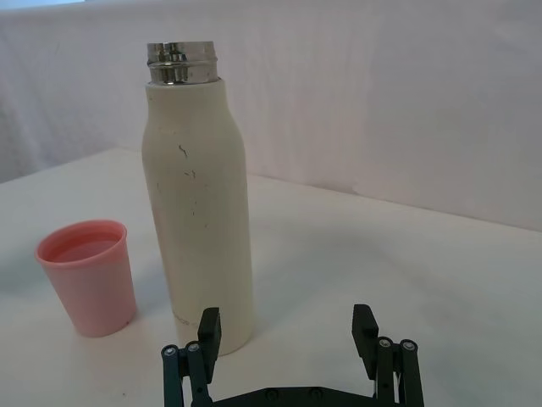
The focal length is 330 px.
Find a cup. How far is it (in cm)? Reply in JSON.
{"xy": [100, 259], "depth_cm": 25.1}
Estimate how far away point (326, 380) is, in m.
0.243
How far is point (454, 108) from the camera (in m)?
0.407
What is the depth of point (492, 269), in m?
0.354
